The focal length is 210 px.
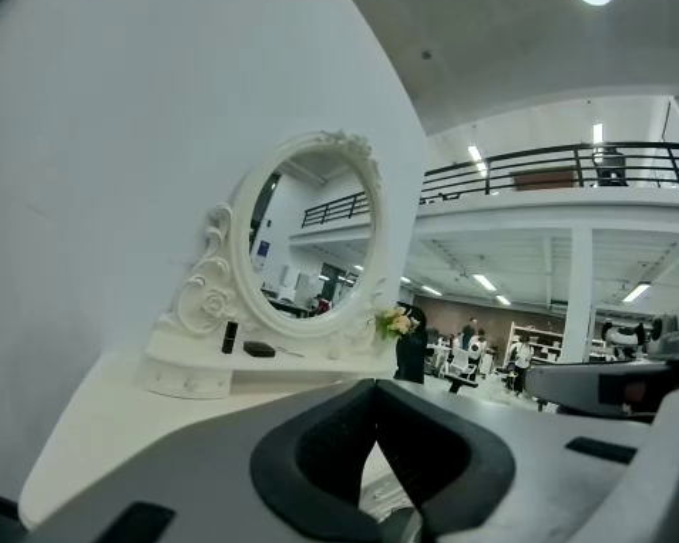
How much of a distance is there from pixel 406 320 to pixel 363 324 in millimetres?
189

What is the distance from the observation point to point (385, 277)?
836 millimetres

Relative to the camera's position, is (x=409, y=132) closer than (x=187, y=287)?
No

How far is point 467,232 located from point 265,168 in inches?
114.56

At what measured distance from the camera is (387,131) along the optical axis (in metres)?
0.839

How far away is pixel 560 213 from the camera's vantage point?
160.7 cm

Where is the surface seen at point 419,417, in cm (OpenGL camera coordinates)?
(2.8, -5.4, -6.6)

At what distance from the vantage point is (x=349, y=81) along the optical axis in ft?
2.236

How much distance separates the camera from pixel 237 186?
0.513m

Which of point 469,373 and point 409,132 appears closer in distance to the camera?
point 409,132

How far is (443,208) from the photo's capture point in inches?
114.63

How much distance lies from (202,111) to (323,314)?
2.202ft

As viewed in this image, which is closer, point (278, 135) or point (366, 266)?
point (278, 135)

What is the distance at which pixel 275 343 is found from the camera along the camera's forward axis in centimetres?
59.8

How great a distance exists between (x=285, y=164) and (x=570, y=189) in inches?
114.46

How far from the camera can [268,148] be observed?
1.785 feet

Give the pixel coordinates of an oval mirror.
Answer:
(308, 243)

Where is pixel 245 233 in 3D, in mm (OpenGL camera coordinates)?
(-239, 95, -534)

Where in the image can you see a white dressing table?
(93,414)
